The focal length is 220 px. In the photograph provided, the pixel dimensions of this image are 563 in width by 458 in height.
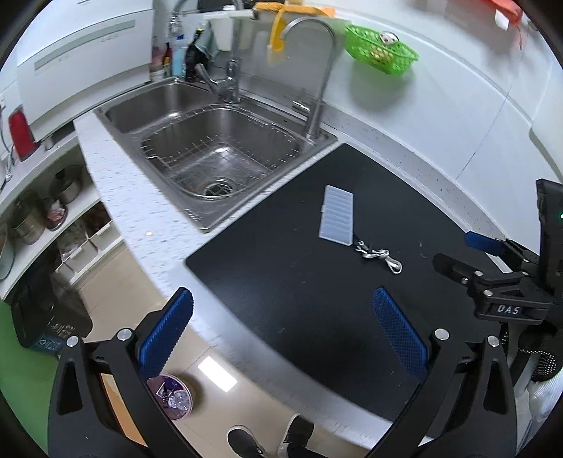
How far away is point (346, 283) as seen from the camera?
0.878 feet

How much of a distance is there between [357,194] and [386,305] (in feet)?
1.040

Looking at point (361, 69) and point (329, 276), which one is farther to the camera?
point (361, 69)

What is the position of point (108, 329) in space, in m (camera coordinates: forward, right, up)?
(0.772, -0.911, -0.538)

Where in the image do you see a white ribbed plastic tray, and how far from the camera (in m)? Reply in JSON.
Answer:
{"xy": [336, 215], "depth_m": 0.322}

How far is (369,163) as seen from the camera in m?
0.454

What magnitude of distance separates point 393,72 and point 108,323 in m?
1.487

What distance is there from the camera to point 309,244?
29.4cm

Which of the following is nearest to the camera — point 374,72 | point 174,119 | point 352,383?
point 352,383

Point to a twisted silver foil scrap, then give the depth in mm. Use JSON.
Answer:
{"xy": [378, 255], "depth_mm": 291}

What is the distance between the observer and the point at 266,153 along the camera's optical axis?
54.1cm

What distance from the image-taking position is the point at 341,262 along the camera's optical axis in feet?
0.937

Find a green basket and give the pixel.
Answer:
(381,52)

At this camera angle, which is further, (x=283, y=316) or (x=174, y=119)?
(x=174, y=119)

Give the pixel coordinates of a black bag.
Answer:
(45,309)

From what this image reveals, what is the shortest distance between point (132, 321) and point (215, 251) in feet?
3.297

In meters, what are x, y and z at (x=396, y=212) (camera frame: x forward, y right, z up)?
(0.371, 0.220, 0.029)

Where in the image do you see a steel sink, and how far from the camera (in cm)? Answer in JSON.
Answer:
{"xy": [215, 154], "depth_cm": 60.0}

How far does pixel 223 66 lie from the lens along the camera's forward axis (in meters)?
0.615

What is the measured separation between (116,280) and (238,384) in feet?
2.840

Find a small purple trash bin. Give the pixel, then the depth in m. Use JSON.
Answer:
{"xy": [172, 396], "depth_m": 0.634}

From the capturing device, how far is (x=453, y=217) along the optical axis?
0.410 m

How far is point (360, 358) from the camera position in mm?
209
